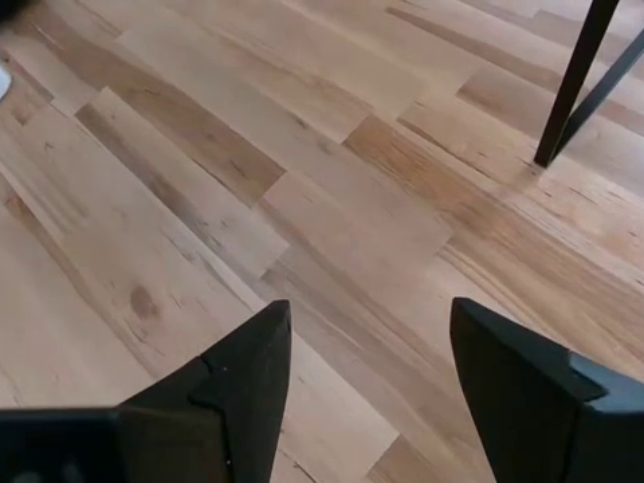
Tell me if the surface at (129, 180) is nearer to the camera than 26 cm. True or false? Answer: False.
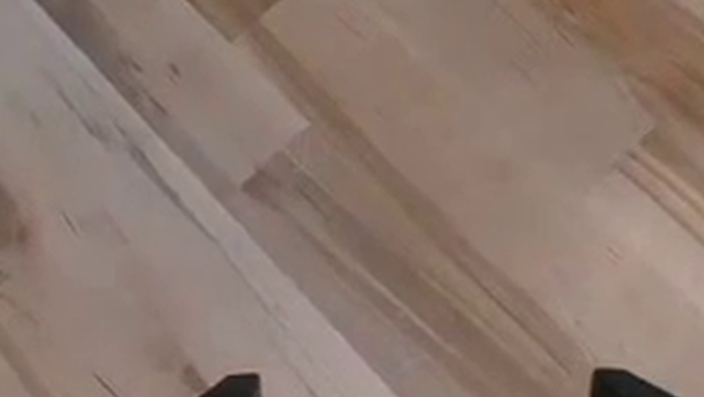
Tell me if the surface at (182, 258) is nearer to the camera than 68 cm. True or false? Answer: True.
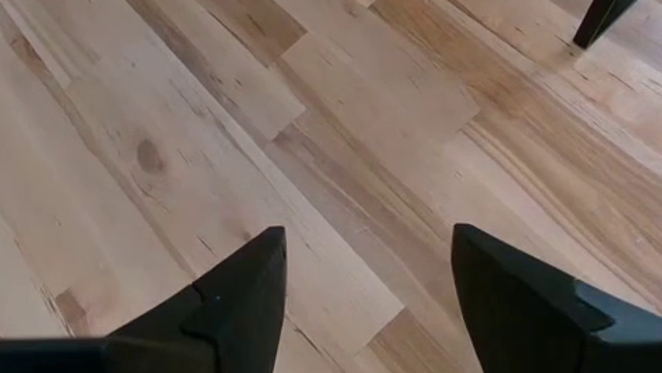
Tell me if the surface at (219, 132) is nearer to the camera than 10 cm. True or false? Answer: False.
